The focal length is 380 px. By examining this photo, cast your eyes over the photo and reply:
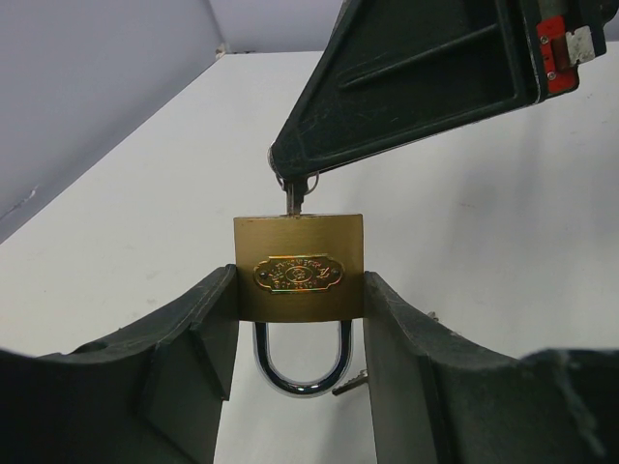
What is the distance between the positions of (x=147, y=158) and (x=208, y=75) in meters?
0.232

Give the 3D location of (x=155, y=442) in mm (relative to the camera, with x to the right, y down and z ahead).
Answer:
(-30, 39, 71)

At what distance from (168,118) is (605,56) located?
0.571 metres

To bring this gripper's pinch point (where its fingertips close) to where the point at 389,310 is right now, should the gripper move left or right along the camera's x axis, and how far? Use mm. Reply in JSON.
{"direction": "right", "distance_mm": 24}

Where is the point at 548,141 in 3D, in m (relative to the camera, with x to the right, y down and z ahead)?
(0.219, -0.088, 0.349)

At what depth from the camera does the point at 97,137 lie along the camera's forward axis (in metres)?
0.567

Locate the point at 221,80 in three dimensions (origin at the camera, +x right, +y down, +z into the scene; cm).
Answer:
(-15.2, -25.7, 62.5)

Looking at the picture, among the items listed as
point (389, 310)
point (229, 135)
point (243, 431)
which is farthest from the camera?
point (229, 135)

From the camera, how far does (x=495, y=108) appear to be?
0.116 m

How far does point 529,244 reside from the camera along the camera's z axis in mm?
280

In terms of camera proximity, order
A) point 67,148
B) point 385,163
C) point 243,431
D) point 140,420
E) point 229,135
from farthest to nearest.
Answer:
point 67,148, point 229,135, point 385,163, point 243,431, point 140,420

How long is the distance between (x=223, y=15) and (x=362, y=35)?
0.718 m

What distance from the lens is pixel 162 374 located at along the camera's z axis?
0.227ft

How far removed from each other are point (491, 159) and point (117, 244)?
38.3 centimetres

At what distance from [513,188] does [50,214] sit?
0.517 meters

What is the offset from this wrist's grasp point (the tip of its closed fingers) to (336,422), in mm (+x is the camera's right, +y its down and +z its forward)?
(18, 97, 78)

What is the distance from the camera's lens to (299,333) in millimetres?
275

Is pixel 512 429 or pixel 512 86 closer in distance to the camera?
pixel 512 429

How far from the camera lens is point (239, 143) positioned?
1.556 feet

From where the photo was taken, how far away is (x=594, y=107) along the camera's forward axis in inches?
14.41

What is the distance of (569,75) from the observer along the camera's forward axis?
109 millimetres

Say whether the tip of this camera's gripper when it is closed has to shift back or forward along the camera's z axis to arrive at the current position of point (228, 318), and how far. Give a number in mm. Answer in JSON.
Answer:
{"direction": "back", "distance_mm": 31}

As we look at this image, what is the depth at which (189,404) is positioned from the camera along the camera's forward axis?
0.084 m

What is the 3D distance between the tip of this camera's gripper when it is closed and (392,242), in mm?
177

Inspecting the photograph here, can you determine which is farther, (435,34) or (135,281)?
(135,281)

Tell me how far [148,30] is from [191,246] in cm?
44.6

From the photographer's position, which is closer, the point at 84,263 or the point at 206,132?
the point at 84,263
